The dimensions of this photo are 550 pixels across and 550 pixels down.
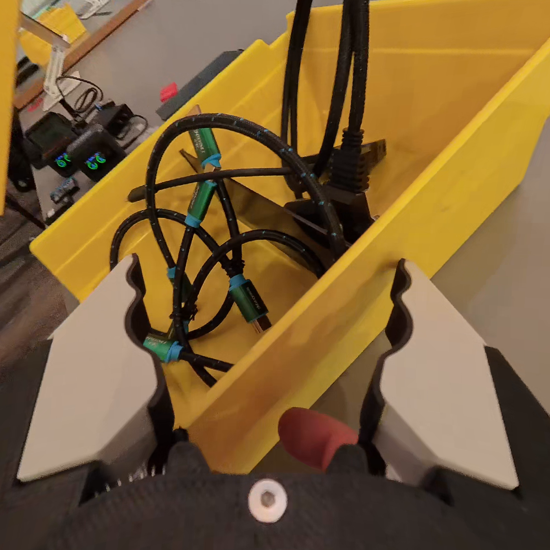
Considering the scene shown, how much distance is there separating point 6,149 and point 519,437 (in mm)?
332

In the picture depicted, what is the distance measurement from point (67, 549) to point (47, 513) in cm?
1.0

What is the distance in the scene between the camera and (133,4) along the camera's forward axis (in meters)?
1.36

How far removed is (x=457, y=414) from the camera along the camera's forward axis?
68 millimetres

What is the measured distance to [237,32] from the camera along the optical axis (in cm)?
66.2

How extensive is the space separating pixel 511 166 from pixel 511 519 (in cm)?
18.0

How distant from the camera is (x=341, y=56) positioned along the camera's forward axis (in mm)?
147

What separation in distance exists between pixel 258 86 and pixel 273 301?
173mm

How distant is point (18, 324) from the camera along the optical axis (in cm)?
175.9

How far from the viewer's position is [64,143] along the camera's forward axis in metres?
0.60

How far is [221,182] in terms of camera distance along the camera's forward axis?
0.20 metres

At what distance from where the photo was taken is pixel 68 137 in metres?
0.61

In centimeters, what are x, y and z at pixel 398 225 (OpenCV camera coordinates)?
(4.8, -1.9, 12.6)

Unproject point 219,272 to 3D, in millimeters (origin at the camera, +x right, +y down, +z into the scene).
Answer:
(-49, -2, 274)

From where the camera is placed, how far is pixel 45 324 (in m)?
1.64

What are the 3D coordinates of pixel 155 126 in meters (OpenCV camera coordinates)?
(-0.221, -0.271, 0.581)
